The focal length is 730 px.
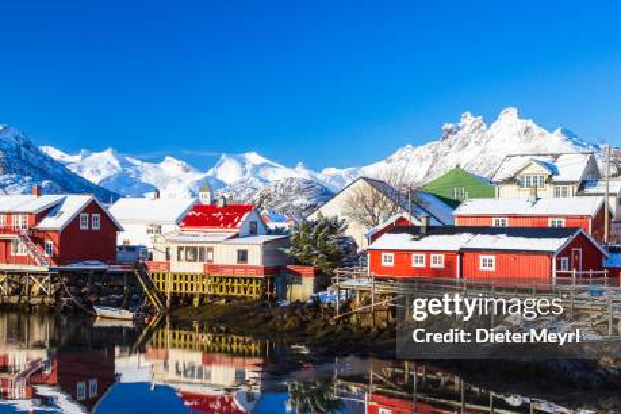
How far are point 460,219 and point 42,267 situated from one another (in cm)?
2989

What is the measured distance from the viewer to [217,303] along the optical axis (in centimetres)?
4820

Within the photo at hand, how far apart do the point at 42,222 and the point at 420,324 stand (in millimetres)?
31023

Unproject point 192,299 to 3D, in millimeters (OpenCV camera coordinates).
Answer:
(-8105, 6391, 50297)

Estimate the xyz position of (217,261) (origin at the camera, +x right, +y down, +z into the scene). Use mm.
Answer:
(-6339, 3731, 49651)

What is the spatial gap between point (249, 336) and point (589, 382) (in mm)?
18986

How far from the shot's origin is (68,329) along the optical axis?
4303cm

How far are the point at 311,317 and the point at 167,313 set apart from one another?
1298 cm

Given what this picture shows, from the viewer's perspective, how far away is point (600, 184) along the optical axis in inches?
2399

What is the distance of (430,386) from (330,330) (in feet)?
36.5

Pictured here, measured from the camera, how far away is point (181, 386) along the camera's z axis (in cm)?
2899

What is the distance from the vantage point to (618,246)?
157 feet

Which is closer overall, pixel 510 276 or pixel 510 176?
pixel 510 276

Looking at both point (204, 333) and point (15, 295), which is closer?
point (204, 333)

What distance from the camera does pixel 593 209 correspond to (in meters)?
48.4

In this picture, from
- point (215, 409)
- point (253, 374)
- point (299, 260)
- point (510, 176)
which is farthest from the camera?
point (510, 176)

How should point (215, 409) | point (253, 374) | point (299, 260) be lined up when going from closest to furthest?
point (215, 409), point (253, 374), point (299, 260)

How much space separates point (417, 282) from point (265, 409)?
15.3 metres

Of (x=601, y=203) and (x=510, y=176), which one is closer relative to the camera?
(x=601, y=203)

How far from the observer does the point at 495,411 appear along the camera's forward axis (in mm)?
23801

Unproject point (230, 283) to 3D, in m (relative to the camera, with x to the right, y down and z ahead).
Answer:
(-5.32, 5.10, 48.66)

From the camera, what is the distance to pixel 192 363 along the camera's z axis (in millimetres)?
33196

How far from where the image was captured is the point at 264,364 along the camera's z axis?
3227 centimetres
